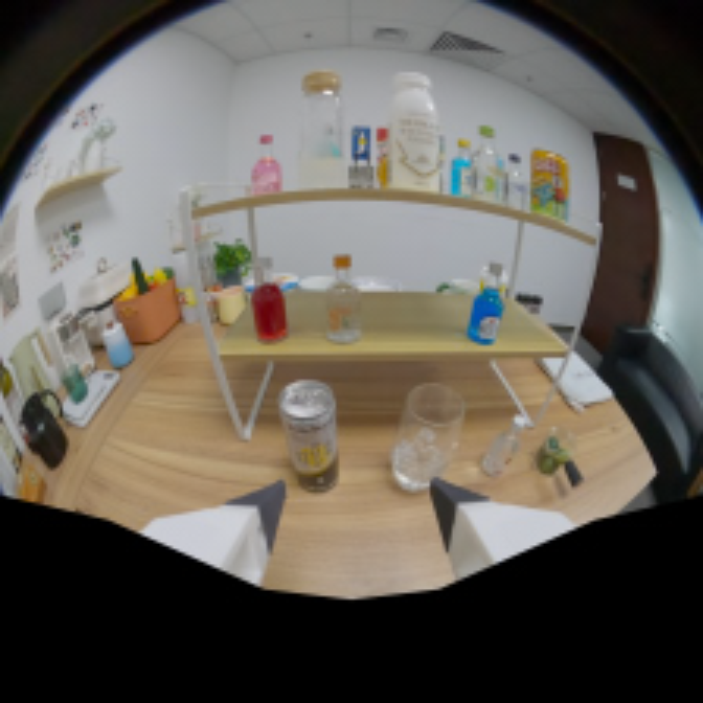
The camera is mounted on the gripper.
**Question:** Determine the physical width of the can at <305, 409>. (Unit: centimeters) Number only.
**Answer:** 4.6

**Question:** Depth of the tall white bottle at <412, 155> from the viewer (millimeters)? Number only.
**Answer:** 200

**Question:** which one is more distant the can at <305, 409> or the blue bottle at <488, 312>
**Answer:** blue bottle

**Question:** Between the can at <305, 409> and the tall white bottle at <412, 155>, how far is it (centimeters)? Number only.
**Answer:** 25.9

